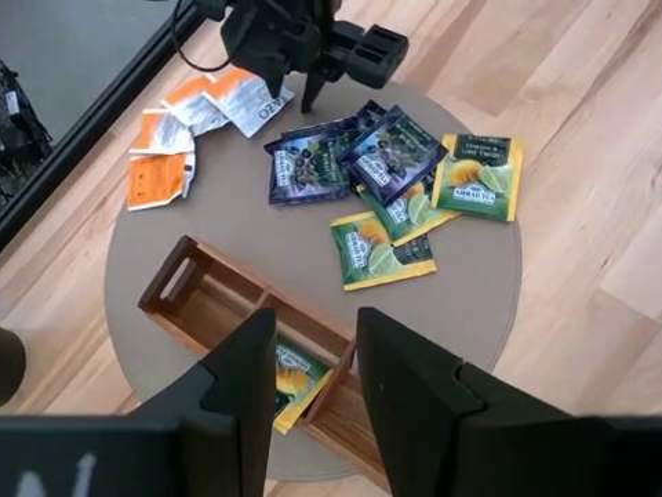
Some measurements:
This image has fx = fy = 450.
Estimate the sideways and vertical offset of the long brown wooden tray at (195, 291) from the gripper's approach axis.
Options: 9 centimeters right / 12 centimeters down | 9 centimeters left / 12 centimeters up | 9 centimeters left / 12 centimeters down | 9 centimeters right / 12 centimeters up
9 centimeters left / 12 centimeters down
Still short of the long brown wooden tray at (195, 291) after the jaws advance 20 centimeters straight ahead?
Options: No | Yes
Yes
